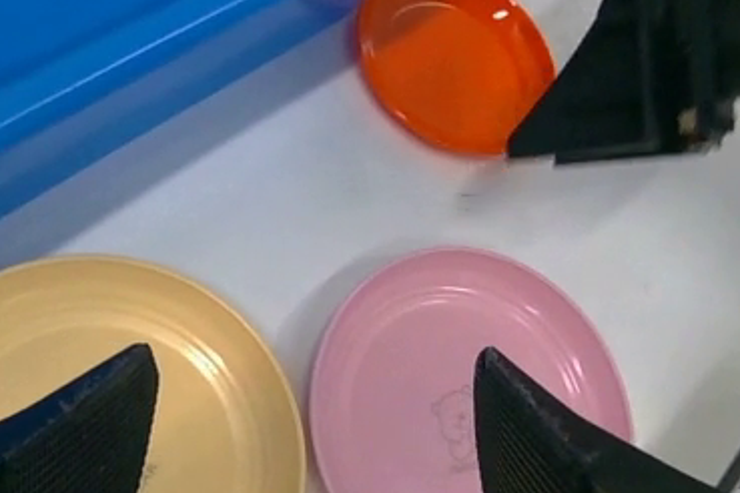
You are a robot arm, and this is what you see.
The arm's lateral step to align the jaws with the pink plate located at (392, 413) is 0.033 meters to the right.
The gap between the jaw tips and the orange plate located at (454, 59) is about 0.438 meters.
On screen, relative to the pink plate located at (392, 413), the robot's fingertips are higher.
